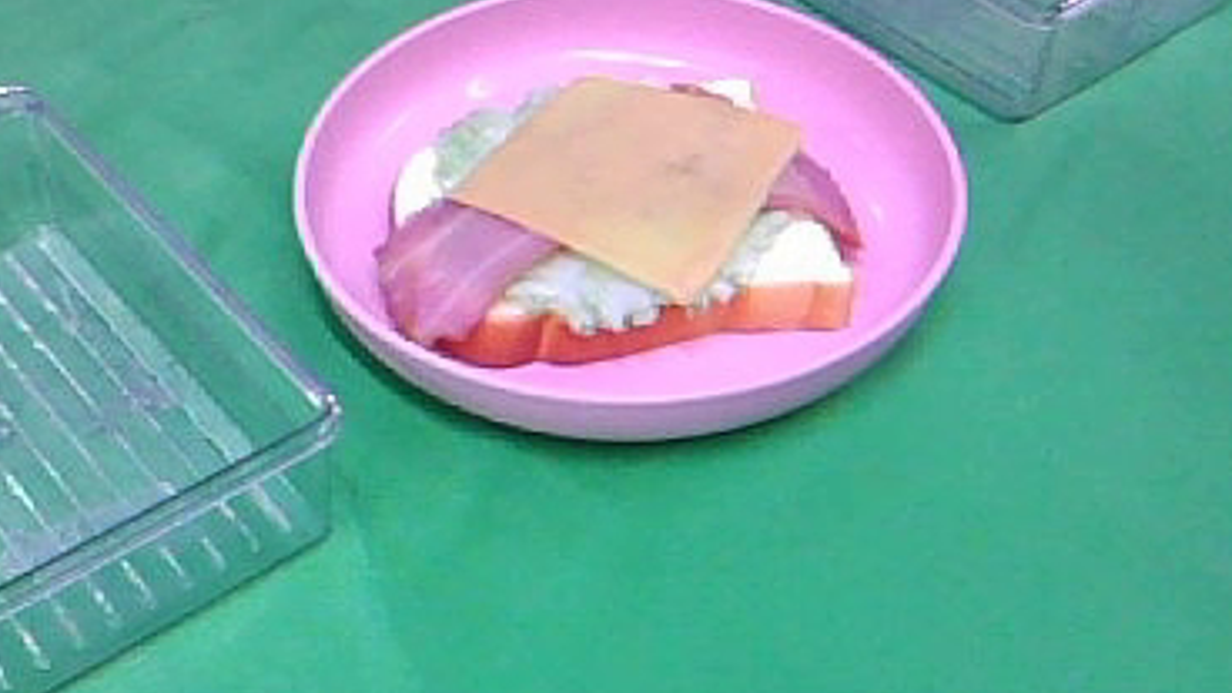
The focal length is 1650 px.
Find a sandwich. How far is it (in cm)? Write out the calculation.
Pixel: (587, 222)
Edge pixels: (378, 248), (836, 187)
Size in the image = sqrt((836 - 378)**2 + (248 - 187)**2) = 462 px
Real size ~ 14.6 cm
Distance = focal length * real size / size in the image = 1650 * 14.6 / 462 = 52.1 cm
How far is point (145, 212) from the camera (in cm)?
49.4
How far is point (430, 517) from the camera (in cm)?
47.5
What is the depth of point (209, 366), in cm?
50.0
